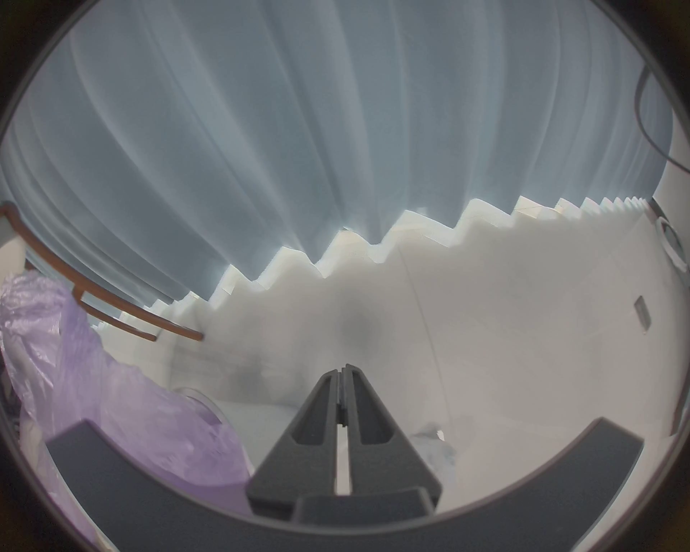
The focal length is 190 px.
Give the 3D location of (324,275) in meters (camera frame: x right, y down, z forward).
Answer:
(-0.047, -0.006, 0.482)

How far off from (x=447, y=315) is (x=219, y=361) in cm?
58.3

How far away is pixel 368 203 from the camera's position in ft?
1.139

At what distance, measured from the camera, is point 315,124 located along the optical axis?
0.260 m

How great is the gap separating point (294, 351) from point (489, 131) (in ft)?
2.080

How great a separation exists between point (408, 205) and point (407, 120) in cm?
20.8

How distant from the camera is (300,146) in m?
0.293

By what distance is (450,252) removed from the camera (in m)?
0.421

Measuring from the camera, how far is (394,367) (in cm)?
33.2

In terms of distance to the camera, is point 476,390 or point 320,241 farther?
point 320,241

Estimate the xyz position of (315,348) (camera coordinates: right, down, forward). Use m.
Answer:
(-0.059, 0.154, 0.392)

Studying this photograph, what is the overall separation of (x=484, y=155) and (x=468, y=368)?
0.456 m

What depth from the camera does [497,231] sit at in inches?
16.20

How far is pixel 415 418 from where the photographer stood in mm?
275

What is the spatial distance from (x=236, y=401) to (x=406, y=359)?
1.349ft

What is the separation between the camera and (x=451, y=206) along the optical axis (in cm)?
37.5

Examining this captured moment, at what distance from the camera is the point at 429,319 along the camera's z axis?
0.360m

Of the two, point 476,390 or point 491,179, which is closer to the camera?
point 476,390

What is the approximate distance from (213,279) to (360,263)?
1.534 feet

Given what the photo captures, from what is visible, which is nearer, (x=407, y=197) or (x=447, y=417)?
(x=447, y=417)

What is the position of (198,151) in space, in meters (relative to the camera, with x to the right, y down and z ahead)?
(-0.281, -0.245, 0.262)
